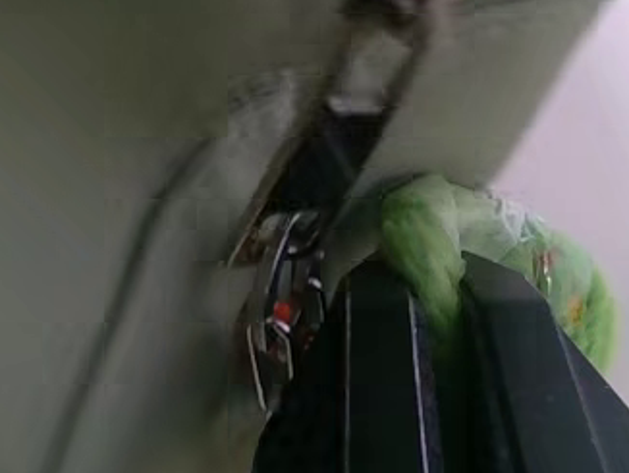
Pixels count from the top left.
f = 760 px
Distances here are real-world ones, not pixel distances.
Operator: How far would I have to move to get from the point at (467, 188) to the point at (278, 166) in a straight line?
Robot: Roughly 1 inch.
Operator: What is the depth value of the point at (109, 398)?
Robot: Roughly 3 inches.
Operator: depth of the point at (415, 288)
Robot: Roughly 3 inches.
